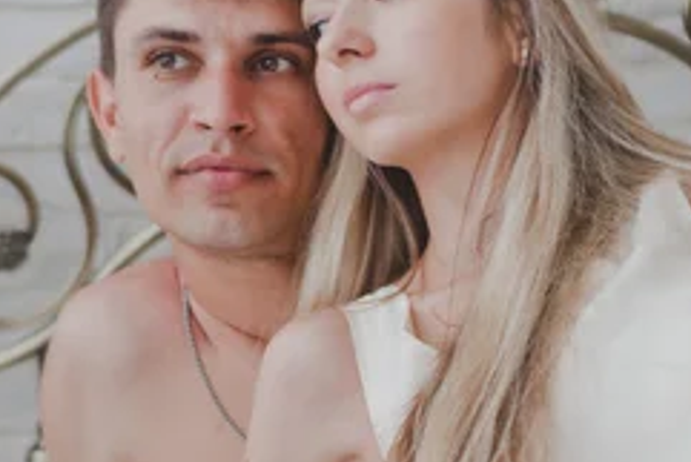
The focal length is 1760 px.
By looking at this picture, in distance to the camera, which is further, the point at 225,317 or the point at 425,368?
the point at 225,317

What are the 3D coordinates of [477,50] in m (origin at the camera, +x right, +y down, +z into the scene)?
(0.09, -0.12, 1.15)

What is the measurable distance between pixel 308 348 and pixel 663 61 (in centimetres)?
101

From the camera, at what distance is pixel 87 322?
4.79 feet

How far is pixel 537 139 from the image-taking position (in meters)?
1.14

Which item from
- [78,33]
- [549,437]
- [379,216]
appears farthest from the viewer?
[78,33]

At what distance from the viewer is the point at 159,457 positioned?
1420 mm

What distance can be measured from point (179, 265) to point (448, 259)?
1.12ft

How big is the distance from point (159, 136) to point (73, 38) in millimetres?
531

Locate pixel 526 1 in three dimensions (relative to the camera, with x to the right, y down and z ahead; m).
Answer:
(0.12, -0.15, 1.16)

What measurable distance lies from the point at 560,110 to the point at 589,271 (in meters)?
0.11

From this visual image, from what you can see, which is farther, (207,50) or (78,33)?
(78,33)

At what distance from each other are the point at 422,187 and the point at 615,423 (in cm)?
23

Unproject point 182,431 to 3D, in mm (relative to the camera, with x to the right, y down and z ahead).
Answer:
(-129, 160, 1423)

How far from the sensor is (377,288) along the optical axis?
1.28 m

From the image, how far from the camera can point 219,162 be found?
1320 millimetres

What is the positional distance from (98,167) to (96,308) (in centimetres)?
51

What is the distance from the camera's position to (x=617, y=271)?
1.10 meters

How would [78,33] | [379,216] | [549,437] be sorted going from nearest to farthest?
[549,437] < [379,216] < [78,33]

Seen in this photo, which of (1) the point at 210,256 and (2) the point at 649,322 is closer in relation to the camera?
(2) the point at 649,322

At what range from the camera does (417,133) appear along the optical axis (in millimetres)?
1145

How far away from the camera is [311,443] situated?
1.13 metres

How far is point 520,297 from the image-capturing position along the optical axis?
1090 mm
